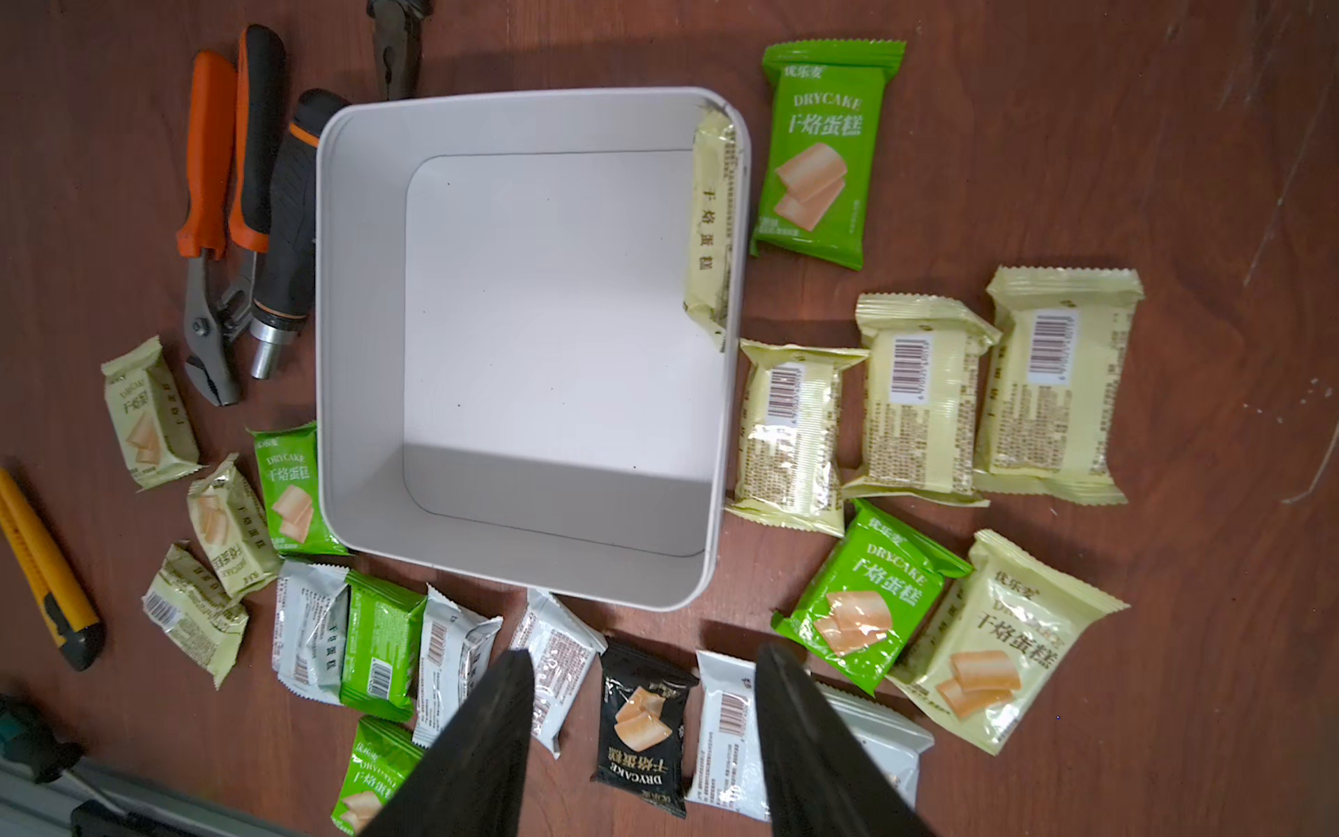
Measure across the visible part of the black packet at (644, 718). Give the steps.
Real size ≈ 6.9 cm
Edge pixels: (638, 795), (650, 655)
Apparent size = √((650 - 638)² + (795 - 655)²) = 141 px
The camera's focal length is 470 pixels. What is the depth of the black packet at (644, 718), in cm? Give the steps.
Depth = focal length · real size / apparent size = 470 · 6.9 / 141 = 23.0 cm
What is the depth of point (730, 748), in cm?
23.1
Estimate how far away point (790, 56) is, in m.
0.202
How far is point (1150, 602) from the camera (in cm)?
19.8
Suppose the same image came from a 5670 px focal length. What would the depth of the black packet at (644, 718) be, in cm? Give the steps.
Depth = focal length · real size / apparent size = 5670 · 6.9 / 141 = 277.5 cm
